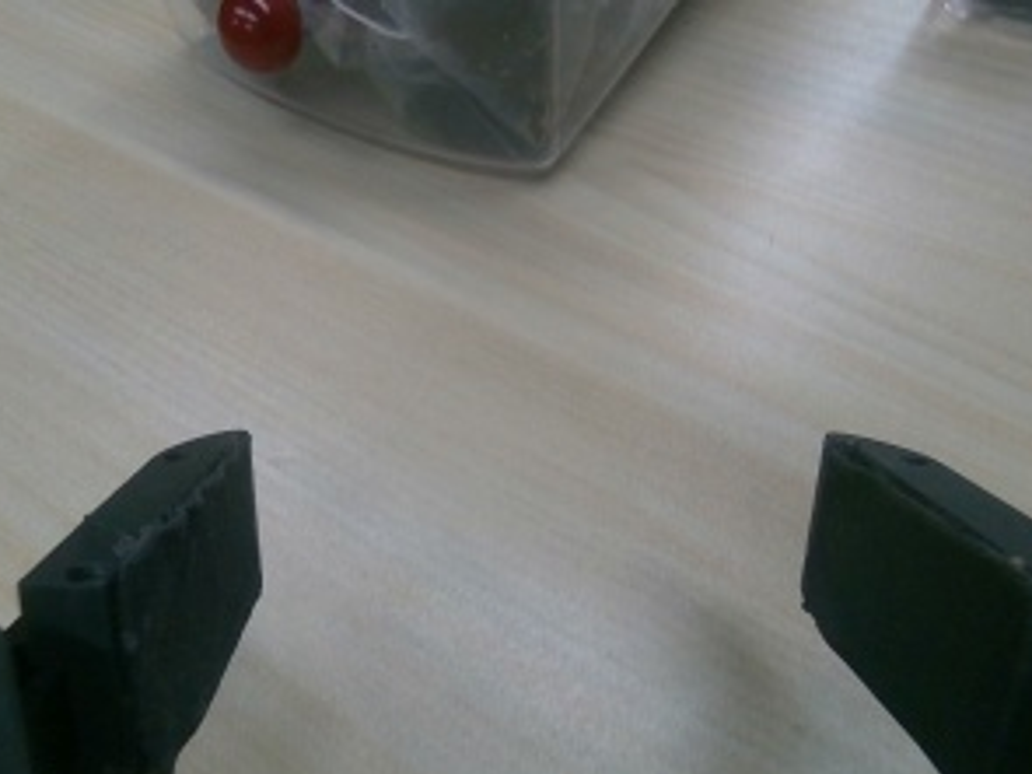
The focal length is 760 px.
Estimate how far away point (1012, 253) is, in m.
0.16
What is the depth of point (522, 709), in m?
0.11
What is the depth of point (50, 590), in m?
0.06
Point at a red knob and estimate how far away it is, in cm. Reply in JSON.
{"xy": [253, 43], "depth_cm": 15.6}
